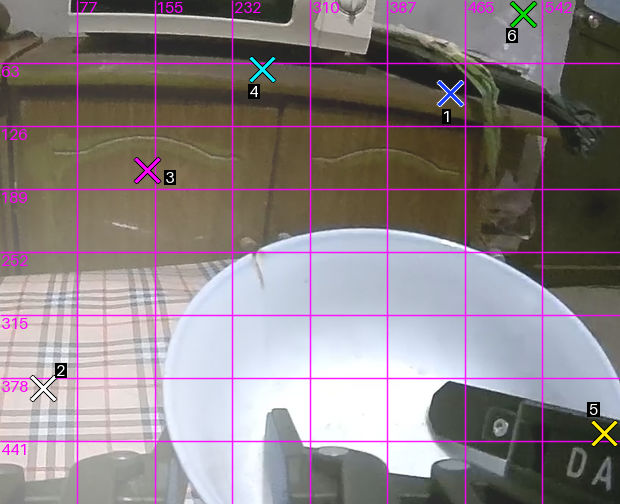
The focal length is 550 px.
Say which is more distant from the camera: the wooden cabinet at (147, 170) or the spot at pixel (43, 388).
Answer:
The wooden cabinet at (147, 170).
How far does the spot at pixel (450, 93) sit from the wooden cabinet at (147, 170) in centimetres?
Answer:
48.7 cm.
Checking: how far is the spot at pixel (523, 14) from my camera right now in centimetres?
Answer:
124.9 cm.
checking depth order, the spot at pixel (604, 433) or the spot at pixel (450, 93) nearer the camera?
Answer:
The spot at pixel (604, 433).
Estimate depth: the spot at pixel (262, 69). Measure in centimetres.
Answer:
77.6 cm.
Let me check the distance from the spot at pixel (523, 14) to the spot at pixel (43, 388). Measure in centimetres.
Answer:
134.7 cm.
